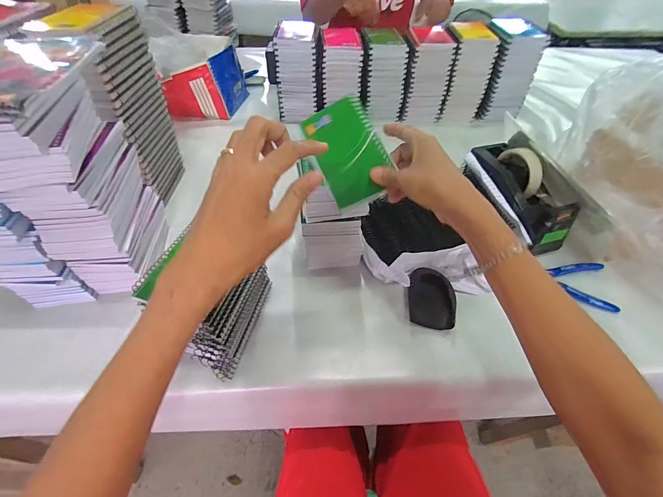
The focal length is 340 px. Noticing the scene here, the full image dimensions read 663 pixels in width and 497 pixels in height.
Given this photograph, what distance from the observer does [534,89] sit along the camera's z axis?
967 millimetres

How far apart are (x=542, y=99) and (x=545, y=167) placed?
548 millimetres

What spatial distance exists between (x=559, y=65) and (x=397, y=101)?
758 millimetres

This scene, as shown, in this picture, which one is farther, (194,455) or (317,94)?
(194,455)

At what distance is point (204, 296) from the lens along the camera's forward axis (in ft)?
0.786

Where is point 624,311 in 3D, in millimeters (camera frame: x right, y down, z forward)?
(420, 90, 482)

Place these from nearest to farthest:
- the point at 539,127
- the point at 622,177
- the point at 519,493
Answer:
1. the point at 622,177
2. the point at 539,127
3. the point at 519,493

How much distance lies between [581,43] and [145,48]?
2107 mm

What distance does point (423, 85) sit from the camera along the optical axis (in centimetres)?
77.1

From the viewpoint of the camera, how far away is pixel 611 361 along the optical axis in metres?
0.265

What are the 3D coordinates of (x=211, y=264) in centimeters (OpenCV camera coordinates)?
(-8.7, 1.1, 24.2)

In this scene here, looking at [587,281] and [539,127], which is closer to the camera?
[587,281]

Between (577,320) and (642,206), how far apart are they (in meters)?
0.294

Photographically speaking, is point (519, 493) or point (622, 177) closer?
point (622, 177)

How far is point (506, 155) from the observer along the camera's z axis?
22.84 inches

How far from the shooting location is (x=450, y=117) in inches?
32.65

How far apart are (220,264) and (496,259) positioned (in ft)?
0.757

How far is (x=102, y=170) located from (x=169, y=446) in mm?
986

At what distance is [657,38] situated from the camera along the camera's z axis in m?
1.824

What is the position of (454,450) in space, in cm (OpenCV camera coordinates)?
(19.7, 32.5, 53.9)

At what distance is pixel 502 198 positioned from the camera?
0.546 m

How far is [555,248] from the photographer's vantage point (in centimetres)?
55.1

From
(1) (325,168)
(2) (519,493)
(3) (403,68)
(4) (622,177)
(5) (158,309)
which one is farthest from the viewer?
(2) (519,493)
